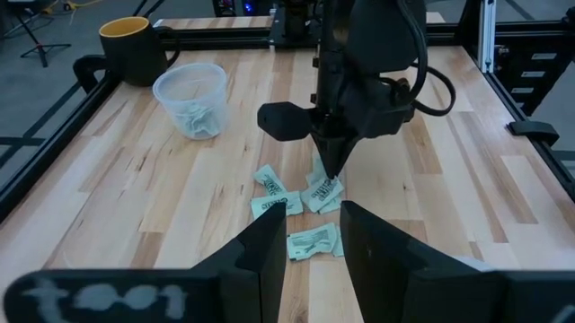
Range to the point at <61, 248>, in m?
0.343m
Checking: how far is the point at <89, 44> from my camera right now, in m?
2.772m
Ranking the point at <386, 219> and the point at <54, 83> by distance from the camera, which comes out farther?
The point at <54, 83>
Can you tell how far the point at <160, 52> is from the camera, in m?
0.562m
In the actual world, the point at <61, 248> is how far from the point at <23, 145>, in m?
2.015m
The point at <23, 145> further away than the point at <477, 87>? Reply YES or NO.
YES
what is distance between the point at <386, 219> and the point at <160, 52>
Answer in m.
0.511m
